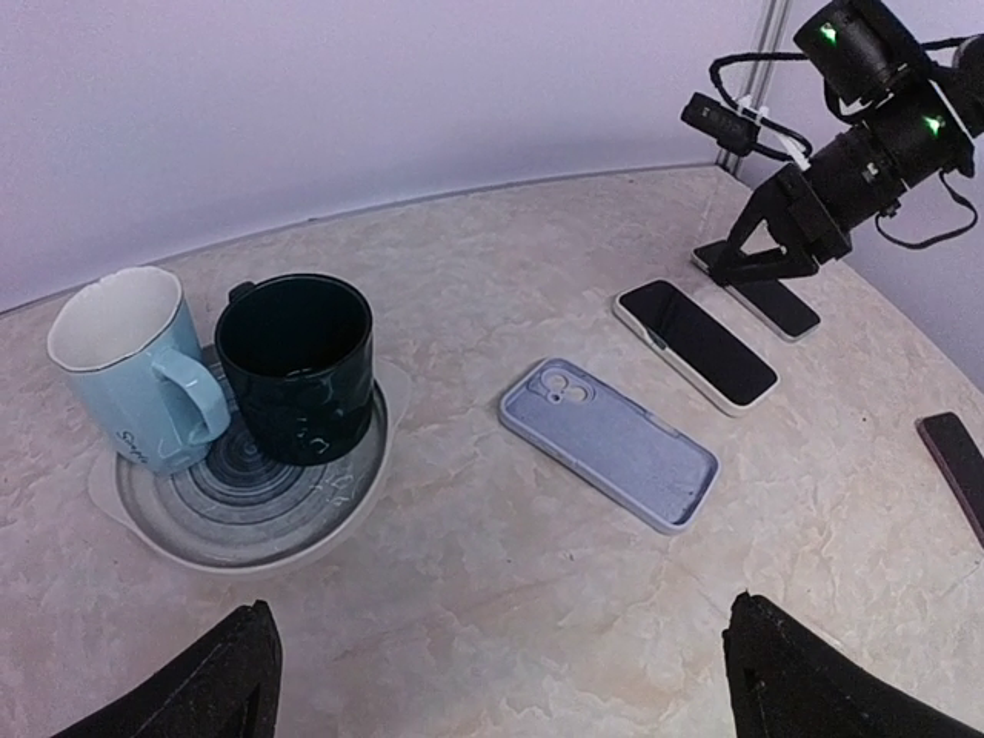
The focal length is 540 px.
> If the light blue mug seen at (x=148, y=422)'s image x-coordinate (increasing rightward) were mistakenly reported using the dark phone seen at (x=678, y=323)'s, would the value be too small or too large?
too large
> Is it false that the dark phone seen at (x=678, y=323) is closer to the camera than the light blue mug seen at (x=148, y=422)?
yes
> The arm nudges the light blue mug seen at (x=148, y=422) directly toward the dark phone seen at (x=678, y=323). In which image direction does the light blue mug seen at (x=148, y=422) move, right or left?
right
> If the lavender case seen at (x=657, y=472) were shoved to the left across the picture, would it head toward the edge or the middle?
the middle
> Pulling the lavender case seen at (x=657, y=472) toward the side edge of the photo it's farthest from: left or right?
left
